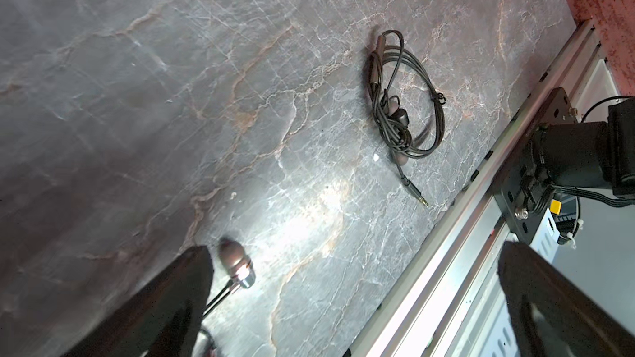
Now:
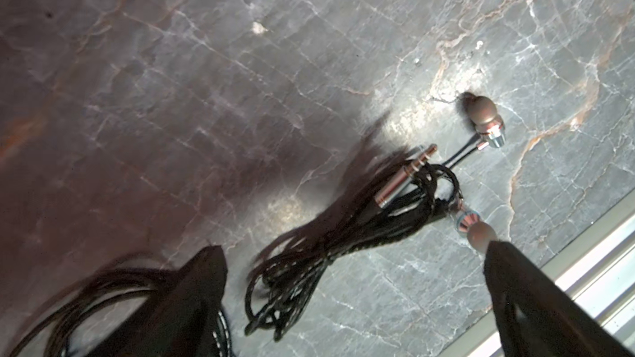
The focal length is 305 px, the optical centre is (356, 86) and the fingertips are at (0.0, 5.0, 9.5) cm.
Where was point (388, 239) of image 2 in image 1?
out of view
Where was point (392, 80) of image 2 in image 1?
[140, 239]
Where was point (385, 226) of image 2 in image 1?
out of view
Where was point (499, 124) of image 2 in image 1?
[247, 264]
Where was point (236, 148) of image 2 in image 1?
out of view
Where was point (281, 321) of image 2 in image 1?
out of view
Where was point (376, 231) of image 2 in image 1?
out of view
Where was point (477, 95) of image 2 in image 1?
[231, 240]
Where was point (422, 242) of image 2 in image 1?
out of view
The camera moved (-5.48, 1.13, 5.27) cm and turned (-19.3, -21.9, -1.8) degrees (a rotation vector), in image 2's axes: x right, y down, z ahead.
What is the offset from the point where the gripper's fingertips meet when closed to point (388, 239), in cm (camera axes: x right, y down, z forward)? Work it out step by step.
In image 1: out of view, so can't triangulate
Depth: about 13.4 cm
Right of the camera: about 1.4 cm
Down from the camera: about 6.3 cm
Offset = (right, down, depth) - fingertips = (1.4, 6.3, 13.4) - (0.0, 5.0, 9.5) = (1.4, 1.3, 3.9) cm
Between the fingers? no
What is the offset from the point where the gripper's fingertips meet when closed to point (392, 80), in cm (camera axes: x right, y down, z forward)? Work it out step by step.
In image 1: (140, 239)
Lens distortion: small
With the camera's turn undone = (140, 239) rotated by (19.3, 21.9, 1.8) degrees = (292, 107)
Parallax in x = 292 - 392 = -100 px
Pixels from centre = 292 - 356 = -64 px
Depth = (focal length * move right - pixels from centre * move ahead) / parallax = (305 * (-5.48) - (-64) * 5.27) / (-100) = (-1671.4 - (-337.28)) / (-100) = -1334.12 / (-100) = 13.3 cm
Right of the camera = (x - centre x) * depth / focal length = (392 - 356) * 13.3 / 305 = 1.6 cm
Down from the camera = (y - centre y) * depth / focal length = (80 - 86) * 13.3 / 305 = -0.3 cm
Offset = (right, down, depth) - fingertips = (1.6, -0.3, 13.3) - (0.0, 5.0, 9.5) = (1.6, -5.3, 3.8) cm
Between the fingers? no
